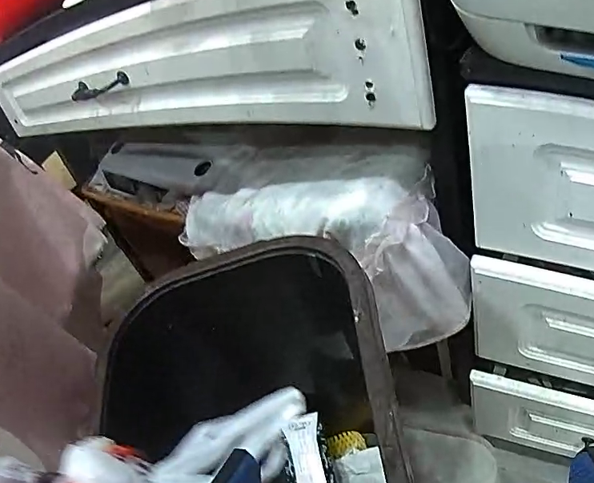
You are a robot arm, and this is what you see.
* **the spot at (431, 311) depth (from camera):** 47.5 cm
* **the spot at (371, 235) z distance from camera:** 45.3 cm
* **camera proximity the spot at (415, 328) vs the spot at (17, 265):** the spot at (17, 265)
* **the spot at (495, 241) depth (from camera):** 42.8 cm
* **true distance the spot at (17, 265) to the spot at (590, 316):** 51.2 cm
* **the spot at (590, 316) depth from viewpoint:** 40.5 cm
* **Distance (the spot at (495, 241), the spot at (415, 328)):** 12.7 cm
